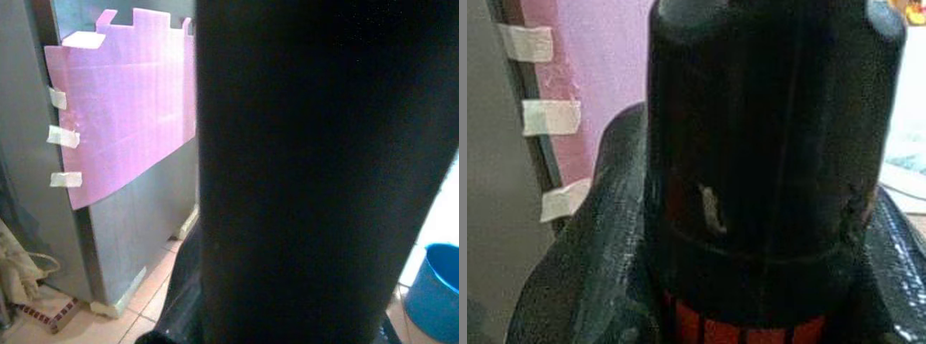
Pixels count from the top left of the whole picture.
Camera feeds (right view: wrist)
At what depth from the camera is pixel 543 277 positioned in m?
0.06

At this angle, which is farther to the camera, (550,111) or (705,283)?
(550,111)

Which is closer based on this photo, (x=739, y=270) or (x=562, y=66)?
(x=739, y=270)

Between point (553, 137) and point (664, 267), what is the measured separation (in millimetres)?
528

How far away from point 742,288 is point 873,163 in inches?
0.71

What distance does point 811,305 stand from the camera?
6.1 cm

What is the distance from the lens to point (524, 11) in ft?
1.67

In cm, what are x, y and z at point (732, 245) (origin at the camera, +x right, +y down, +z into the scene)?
(0.3, 0.7, 5.7)

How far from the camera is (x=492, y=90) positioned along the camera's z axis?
560mm

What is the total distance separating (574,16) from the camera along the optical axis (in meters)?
0.56

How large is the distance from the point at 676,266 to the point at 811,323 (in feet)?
0.05

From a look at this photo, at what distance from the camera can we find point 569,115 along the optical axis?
561 mm

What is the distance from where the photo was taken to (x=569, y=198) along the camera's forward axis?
23.48 inches

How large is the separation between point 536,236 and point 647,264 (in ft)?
2.08

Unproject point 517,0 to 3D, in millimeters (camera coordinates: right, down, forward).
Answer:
(-163, -156, 509)

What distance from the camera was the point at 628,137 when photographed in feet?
0.27

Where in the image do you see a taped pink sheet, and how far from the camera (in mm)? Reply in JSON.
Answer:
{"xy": [591, 20], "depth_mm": 600}

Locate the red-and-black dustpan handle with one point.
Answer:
(773, 75)
